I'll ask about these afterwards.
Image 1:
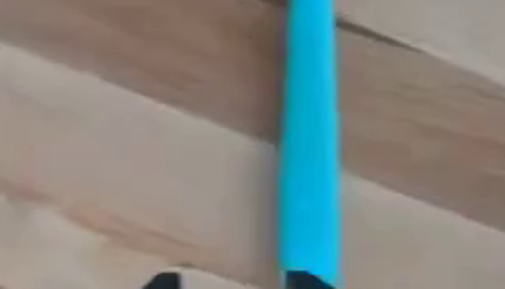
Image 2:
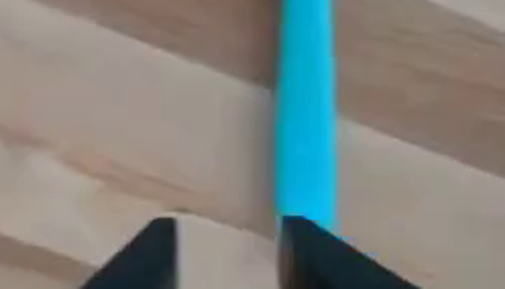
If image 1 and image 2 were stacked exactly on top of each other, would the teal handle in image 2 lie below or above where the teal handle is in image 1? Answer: above
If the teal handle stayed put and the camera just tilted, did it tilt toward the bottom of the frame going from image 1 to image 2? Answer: yes
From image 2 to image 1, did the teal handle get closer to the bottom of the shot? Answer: yes
